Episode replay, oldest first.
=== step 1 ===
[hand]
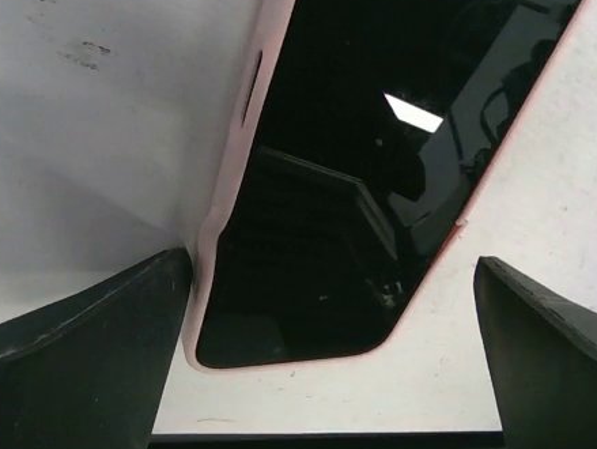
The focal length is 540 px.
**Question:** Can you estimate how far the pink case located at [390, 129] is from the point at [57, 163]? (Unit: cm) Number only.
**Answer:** 7.9

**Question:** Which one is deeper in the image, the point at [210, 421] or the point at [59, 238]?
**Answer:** point at [210, 421]

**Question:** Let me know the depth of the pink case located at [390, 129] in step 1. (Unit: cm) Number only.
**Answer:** 13.6

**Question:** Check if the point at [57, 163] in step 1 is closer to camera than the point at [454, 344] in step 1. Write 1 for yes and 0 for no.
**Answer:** 1

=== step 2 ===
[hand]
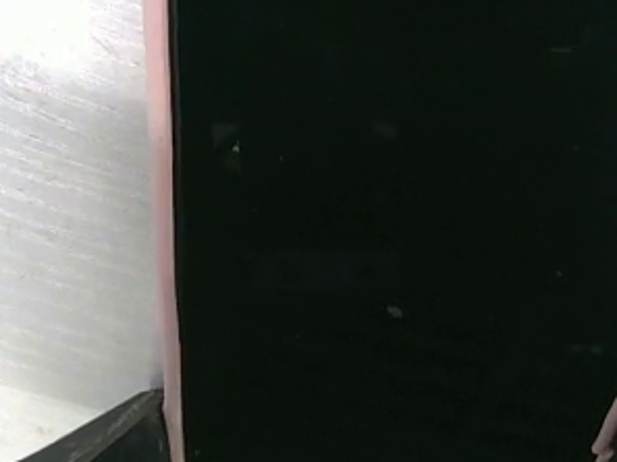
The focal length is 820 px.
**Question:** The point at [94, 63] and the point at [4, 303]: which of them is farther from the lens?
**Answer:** point at [4, 303]

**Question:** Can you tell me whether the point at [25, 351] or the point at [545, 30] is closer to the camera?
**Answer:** point at [545, 30]

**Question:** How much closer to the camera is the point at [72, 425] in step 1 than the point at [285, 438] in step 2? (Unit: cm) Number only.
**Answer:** 4.2

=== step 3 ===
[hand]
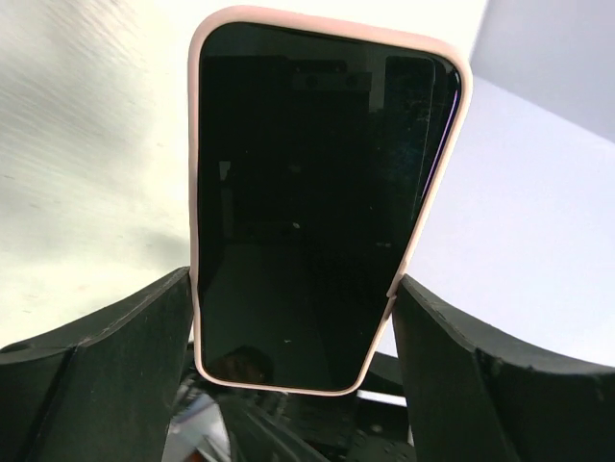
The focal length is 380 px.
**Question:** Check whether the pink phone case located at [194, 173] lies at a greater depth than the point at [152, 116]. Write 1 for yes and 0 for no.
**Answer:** 0

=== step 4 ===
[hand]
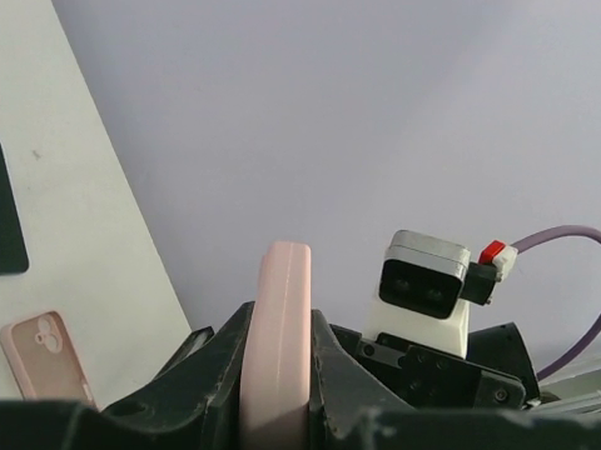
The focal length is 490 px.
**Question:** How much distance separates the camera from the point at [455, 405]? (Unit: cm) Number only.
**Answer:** 24.7

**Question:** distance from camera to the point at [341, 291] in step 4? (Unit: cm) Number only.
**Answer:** 83.7

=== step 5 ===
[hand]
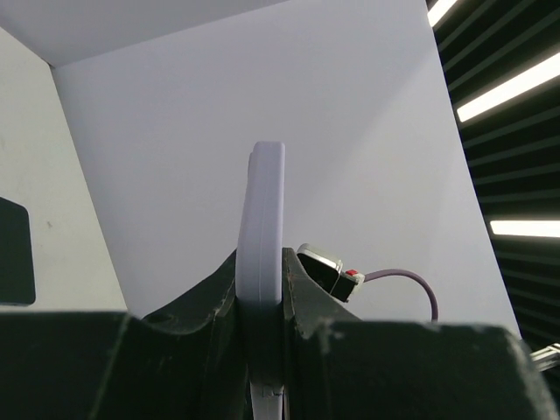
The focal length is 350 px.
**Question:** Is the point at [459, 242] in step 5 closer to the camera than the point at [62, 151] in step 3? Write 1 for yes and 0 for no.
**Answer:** 0

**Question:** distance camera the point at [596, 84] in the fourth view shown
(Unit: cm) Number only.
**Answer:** 75.2

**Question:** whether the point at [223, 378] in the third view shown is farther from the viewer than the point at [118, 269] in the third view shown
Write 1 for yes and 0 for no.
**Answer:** 0

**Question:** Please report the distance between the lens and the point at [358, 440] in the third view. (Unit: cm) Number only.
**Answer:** 22.8

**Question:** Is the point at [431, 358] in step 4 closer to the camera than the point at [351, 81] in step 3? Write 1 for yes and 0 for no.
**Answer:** 0

